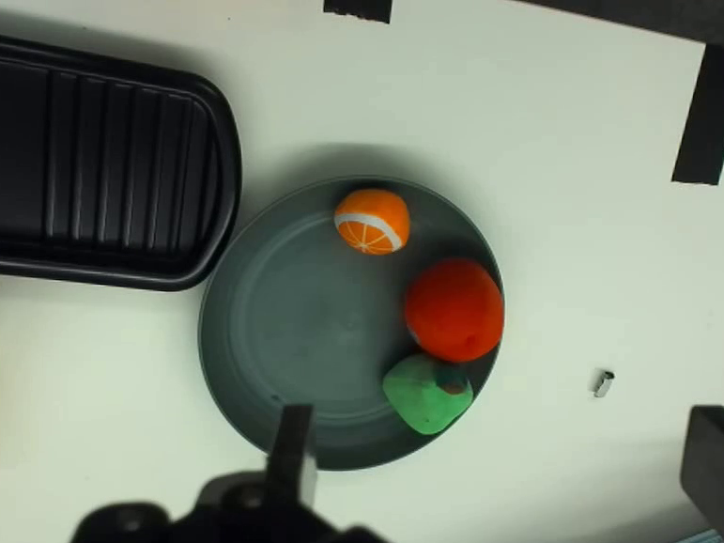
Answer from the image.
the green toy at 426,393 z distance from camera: 53.9cm
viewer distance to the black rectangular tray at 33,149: 46.8cm
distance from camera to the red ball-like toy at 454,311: 51.4cm
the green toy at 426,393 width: 6.7cm
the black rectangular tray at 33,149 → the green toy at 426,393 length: 33.0cm
